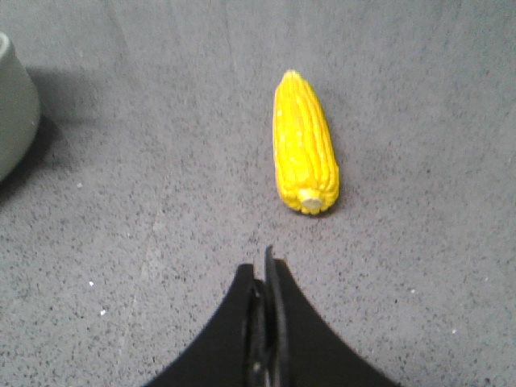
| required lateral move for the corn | right |
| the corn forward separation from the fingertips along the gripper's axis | 19.2 centimeters |
